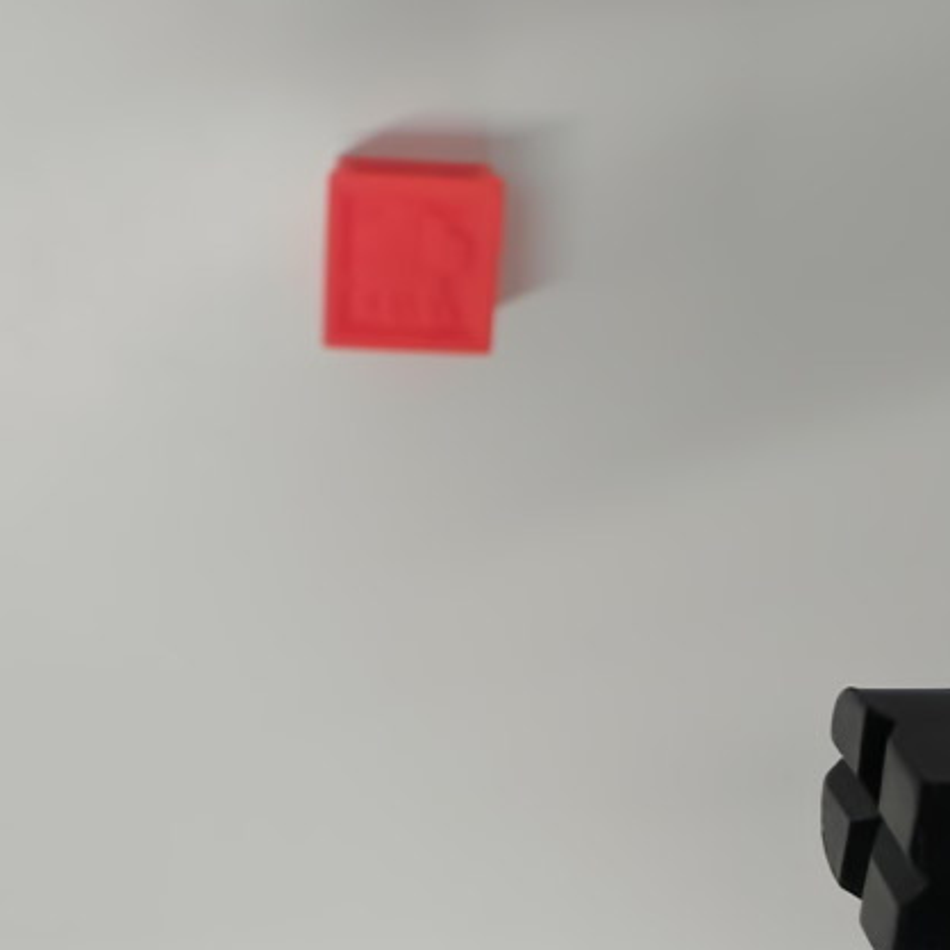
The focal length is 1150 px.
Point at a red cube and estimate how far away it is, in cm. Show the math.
Location: (414, 228)
Edge pixels: (327, 251), (497, 260)
Apparent size = sqrt((497 - 327)^2 + (260 - 251)^2) = 170 px
True size ≈ 5.3 cm
Distance from the camera = focal length * true size / apparent size = 1150 * 5.3 / 170 = 35.9 cm
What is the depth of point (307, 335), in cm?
41.6
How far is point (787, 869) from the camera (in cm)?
47.9
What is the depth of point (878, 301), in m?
0.408
